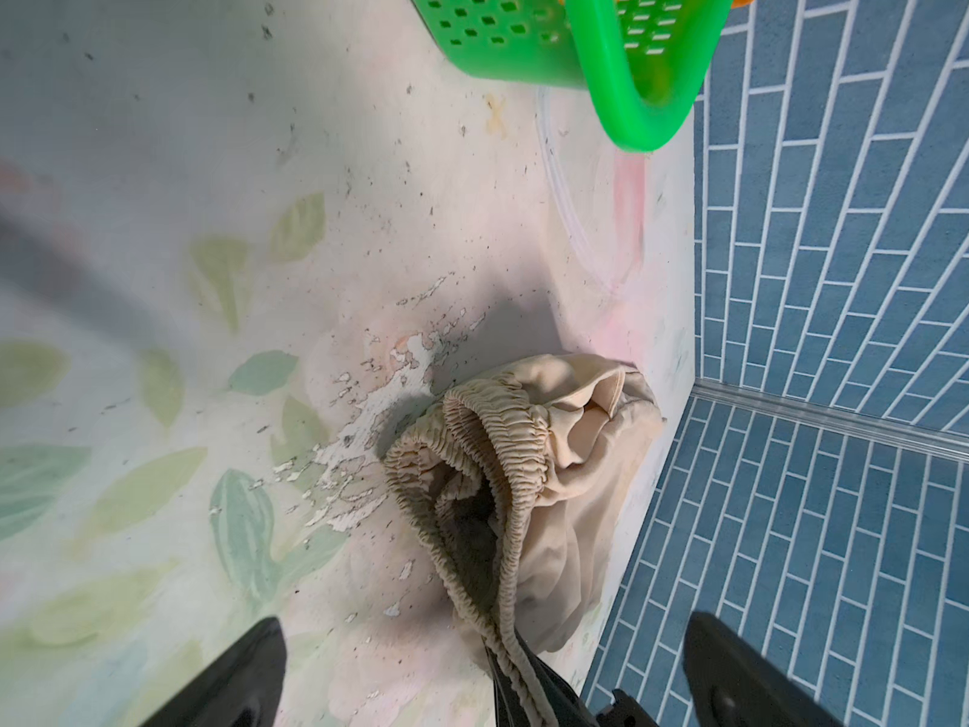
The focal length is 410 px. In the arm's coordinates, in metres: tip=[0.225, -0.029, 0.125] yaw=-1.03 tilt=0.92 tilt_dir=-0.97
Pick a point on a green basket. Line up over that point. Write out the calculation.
Green basket: pixel (609, 51)
Where the gripper would land: (236, 455)
Error right in the picture ~ 0.086 m
Error up in the picture ~ 0.122 m
Picture right, in the arm's axes = (cos(yaw), sin(yaw)) = (cos(-1.03), sin(-1.03)) = (0.515, -0.857)
Picture up, in the arm's axes = (-sin(yaw), cos(yaw)) = (0.857, 0.515)
Move = error right * picture right + error up * picture up = 0.086 * (0.515, -0.857) + 0.122 * (0.857, 0.515) = (0.149, -0.011) m
Target = tip + move = (0.225, -0.029) + (0.149, -0.011) = (0.374, -0.040) m
Length of the move = sqrt(0.149**2 + (-0.011)**2) = 0.149 m
Lined up already (within 0.02 m)? 0.149 >= 0.02, so no
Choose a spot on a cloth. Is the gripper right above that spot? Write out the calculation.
Cloth: pixel (512, 468)
Where the gripper would land: (236, 455)
Error right in the picture ~ 0.089 m
Error up in the picture ~ -0.024 m
Picture right, in the arm's axes = (cos(yaw), sin(yaw)) = (cos(-1.03), sin(-1.03)) = (0.515, -0.857)
Picture up, in the arm's axes = (-sin(yaw), cos(yaw)) = (0.857, 0.515)
Move = error right * picture right + error up * picture up = 0.089 * (0.515, -0.857) + (-0.024) * (0.857, 0.515) = (0.025, -0.089) m
Target = tip + move = (0.225, -0.029) + (0.025, -0.089) = (0.250, -0.118) m
Length of the move = sqrt(0.025**2 + (-0.089)**2) = 0.092 m
Lined up (within 0.02 m)? 0.092 >= 0.02, so no
